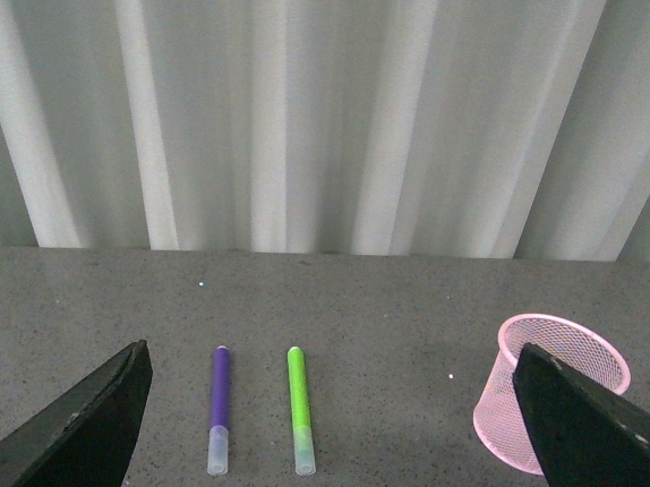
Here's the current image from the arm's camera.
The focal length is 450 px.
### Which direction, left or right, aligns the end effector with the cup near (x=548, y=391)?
Right

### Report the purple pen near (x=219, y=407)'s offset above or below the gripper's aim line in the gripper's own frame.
Down: 237 millimeters

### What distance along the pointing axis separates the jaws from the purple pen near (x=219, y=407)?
204 millimeters

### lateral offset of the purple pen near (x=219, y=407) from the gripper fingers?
Left: 68 millimeters

